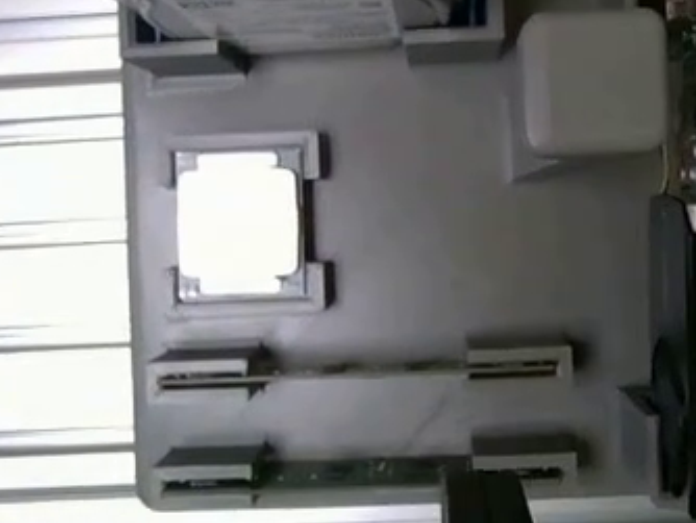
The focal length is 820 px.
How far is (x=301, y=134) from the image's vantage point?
11.49 inches

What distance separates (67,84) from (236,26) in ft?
0.325

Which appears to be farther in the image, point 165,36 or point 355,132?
point 355,132

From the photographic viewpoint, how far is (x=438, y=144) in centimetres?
29.7

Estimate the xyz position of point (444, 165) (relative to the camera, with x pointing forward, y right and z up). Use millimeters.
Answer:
(297, 36, 35)

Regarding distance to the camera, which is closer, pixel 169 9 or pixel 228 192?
pixel 169 9

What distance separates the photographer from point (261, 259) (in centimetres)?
29.3

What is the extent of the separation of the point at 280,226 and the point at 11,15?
13.9 centimetres

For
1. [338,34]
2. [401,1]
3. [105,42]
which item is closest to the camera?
[401,1]

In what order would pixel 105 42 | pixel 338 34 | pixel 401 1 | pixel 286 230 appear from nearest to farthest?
pixel 401 1
pixel 338 34
pixel 286 230
pixel 105 42

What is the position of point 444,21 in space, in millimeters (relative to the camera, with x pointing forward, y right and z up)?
(256, 31, 77)

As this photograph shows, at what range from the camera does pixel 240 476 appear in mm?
290

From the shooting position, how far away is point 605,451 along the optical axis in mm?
297

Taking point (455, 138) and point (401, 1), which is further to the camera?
point (455, 138)

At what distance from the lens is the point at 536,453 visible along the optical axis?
0.924 feet

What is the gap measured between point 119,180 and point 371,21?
123 mm

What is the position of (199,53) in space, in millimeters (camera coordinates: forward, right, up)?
(268, -49, 68)

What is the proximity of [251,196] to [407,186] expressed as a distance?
5.6cm

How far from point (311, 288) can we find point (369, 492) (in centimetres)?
7.2

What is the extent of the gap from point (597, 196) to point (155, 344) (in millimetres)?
171

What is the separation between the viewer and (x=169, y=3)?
0.225 metres

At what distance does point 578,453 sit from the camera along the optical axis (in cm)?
29.8

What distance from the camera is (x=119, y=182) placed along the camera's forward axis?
31.8cm
